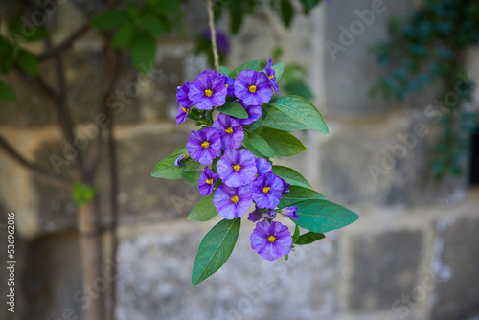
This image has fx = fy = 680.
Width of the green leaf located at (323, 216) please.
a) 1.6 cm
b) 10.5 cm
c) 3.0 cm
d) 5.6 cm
c)
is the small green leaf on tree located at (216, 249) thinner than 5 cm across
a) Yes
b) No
a)
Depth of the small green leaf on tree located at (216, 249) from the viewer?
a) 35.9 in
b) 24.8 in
b)
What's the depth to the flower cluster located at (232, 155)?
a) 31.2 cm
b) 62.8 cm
b)
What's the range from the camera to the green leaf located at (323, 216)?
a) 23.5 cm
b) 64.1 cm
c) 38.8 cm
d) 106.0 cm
b)
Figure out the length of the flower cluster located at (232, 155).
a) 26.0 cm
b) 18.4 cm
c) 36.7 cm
b)
